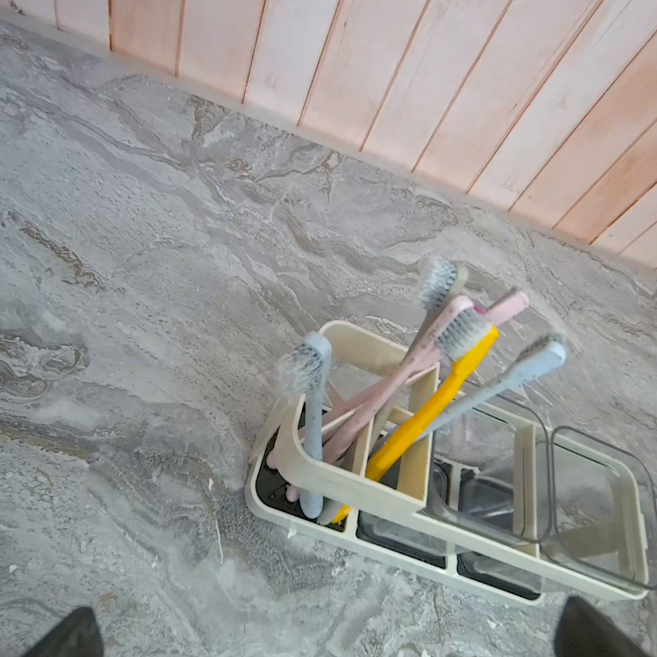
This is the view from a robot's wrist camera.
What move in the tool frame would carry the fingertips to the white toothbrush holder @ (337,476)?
right: 0.4 cm, then down: 5.1 cm, then forward: 10.2 cm
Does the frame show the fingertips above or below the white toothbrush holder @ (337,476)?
below
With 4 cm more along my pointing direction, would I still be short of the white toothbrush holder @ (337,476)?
yes
